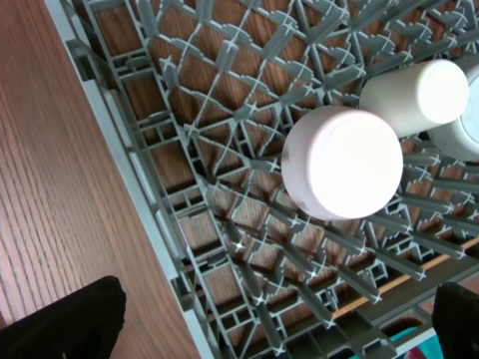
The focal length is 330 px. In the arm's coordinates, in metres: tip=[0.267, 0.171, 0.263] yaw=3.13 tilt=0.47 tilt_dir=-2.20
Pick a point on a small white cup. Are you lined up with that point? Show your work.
Small white cup: pixel (342, 159)
Going straight down, the gripper lands at: (210, 193)
Error right in the image ≈ 0.110 m
Error up in the image ≈ 0.038 m
Image right, in the arm's axes = (cos(yaw), sin(yaw)) = (cos(3.13), sin(3.13)) = (-1.000, 0.012)
Image up, in the arm's axes = (-sin(yaw), cos(yaw)) = (-0.012, -1.000)
Move = error right · image right + error up · image up = 0.110 · (-1.000, 0.012) + 0.038 · (-0.012, -1.000) = (-0.110, -0.037) m
Goal = tip + move = (0.267, 0.171) + (-0.110, -0.037) = (0.157, 0.134) m
Length of the move = √((-0.110)² + (-0.037)²) = 0.116 m
Lined up (within 0.02 m)? 0.116 ≥ 0.02, so no
